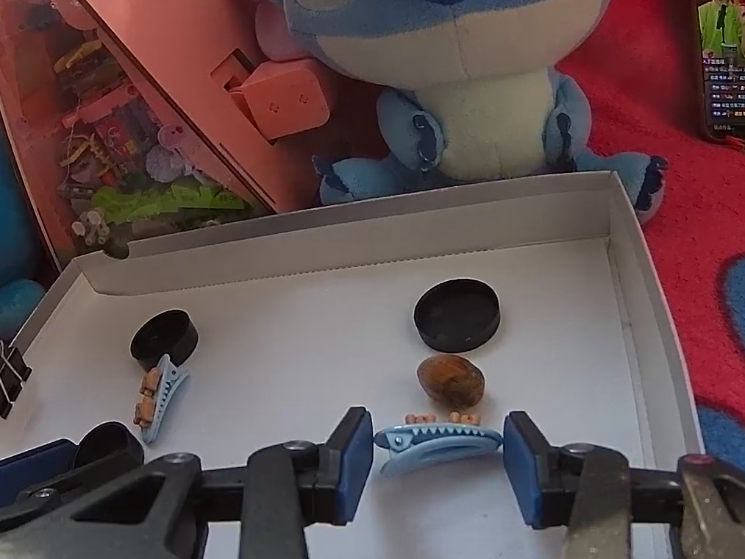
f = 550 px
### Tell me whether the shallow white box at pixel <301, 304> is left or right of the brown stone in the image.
left

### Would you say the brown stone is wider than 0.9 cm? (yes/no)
yes

